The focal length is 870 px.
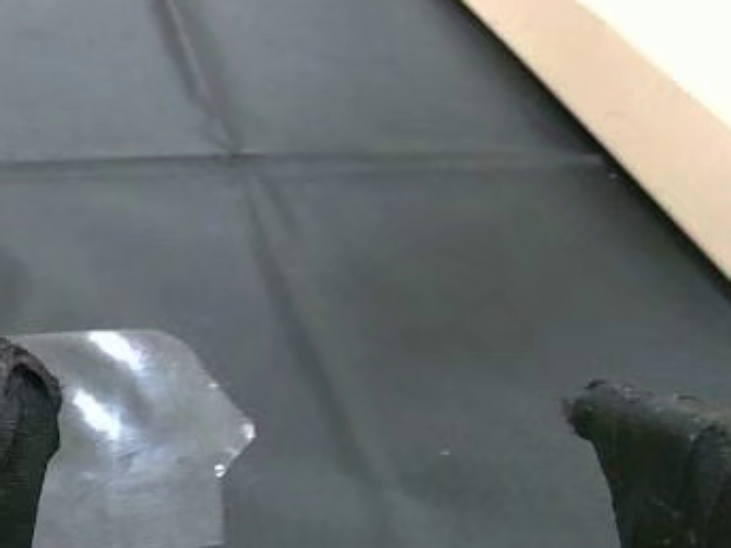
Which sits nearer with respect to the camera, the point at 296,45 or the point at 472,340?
the point at 472,340

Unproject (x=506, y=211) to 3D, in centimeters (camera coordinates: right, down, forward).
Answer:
(4.6, -2.1, 29.2)

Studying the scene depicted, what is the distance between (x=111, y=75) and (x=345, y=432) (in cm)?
18.1

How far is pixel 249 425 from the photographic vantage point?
202 mm

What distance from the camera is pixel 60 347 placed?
208mm

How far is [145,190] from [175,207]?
13 mm

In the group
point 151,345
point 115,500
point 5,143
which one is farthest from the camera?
point 5,143

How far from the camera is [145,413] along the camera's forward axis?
0.651 ft

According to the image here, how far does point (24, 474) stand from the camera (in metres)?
0.08

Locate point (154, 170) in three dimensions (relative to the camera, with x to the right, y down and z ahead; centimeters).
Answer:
(-6.8, -3.3, 27.4)

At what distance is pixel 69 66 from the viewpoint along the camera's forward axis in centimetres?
31.5

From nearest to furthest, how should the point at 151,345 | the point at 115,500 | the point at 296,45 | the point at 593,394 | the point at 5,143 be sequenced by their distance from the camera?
the point at 593,394, the point at 115,500, the point at 151,345, the point at 5,143, the point at 296,45

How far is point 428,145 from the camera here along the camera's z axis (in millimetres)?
316

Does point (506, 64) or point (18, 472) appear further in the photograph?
point (506, 64)

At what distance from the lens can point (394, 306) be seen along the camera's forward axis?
0.24 meters

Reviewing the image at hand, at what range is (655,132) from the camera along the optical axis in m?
0.30

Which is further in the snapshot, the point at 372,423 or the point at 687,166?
the point at 687,166

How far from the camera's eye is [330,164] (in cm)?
29.5

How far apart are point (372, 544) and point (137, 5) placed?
26.9cm

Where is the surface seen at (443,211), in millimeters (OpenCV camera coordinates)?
(25, -20, 285)

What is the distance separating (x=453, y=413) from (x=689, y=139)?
5.29 inches

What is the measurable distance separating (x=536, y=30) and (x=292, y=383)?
210 millimetres

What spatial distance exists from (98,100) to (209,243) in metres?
0.09
